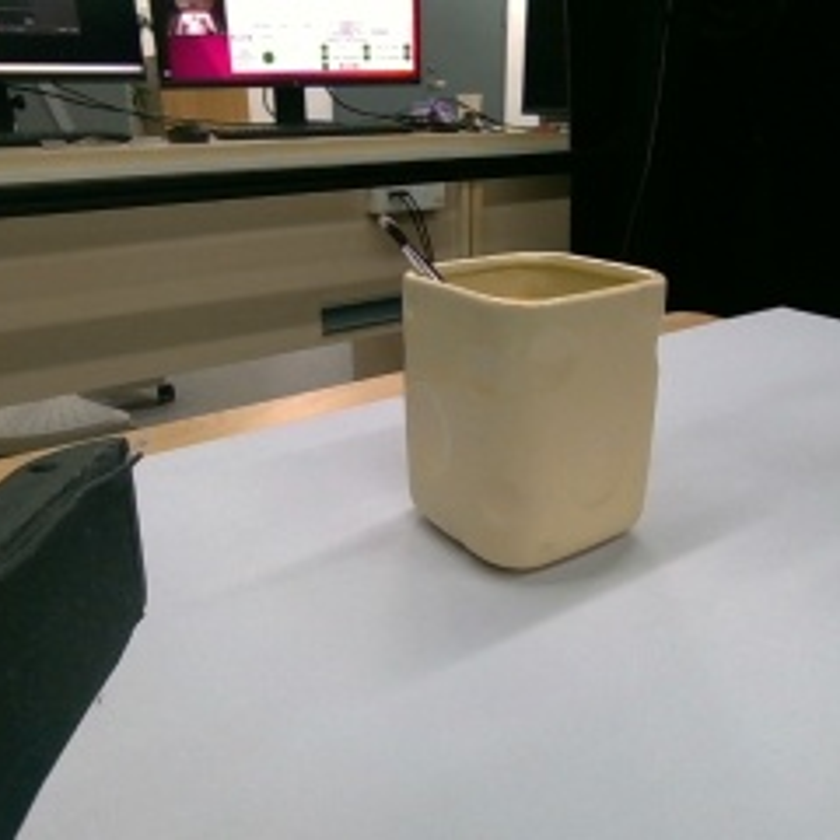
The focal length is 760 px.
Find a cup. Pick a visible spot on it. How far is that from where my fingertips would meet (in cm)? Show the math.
Where the fingertips would meet: at (478, 470), depth ≈ 11.4 cm
Cup: at (530, 337), depth ≈ 25.6 cm
Ahead = object depth - fingertip depth = 25.6 - 11.4 = 14.2 cm
Right of the fingertips ≈ 2.9 cm
Down from the fingertips ≈ -3.5 cm
Straight-line distance = sqrt(ahead^2 + right^2 + down^2) = sqrt(14.2^2 + 2.9^2 + (-3.5)^2) = 14.9 cm
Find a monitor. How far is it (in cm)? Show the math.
Pixel: (274, 43)
Edge pixels: (162, 63), (418, 63)
Size in the image = 418 - 162 = 256 px
Real size ≈ 57.5 cm
Distance from the camera = focal length * real size / size in the image = 760 * 57.5 / 256 = 170.7 cm
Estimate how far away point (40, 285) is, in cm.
128.9
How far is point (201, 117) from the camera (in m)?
2.018
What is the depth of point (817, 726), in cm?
22.2
